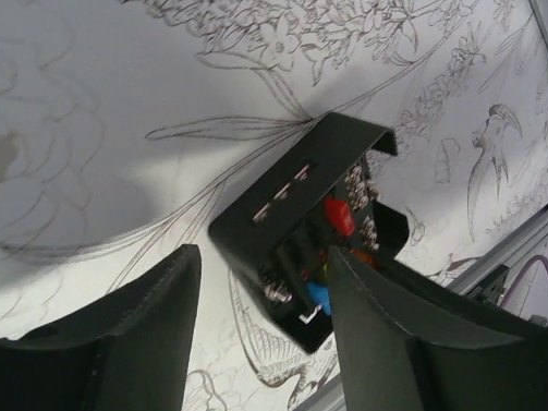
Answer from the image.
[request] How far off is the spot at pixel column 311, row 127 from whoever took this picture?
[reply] Around 20.0 cm
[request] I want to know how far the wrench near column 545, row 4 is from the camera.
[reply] Around 31.8 cm
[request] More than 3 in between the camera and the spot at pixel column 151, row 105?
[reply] Yes
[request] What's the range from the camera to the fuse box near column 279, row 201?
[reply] Around 17.8 cm
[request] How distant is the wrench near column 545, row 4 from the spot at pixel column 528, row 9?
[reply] Around 1.4 cm
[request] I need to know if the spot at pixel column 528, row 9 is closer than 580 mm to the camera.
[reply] Yes
